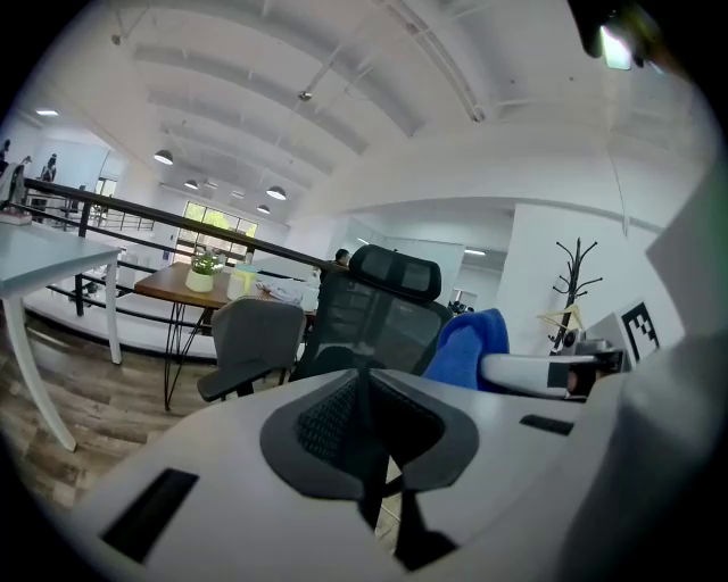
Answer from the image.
foreground pick, pixel [412, 384] vs pixel [514, 257]: pixel [412, 384]
estimated depth of pixel [348, 200]: 129 in
pixel [437, 216] depth (from camera): 139 in
3D distance between pixel [408, 164] and pixel [311, 351]: 111 in
pixel [408, 164] z-depth: 88 in
pixel [311, 351] observed depth: 25 in
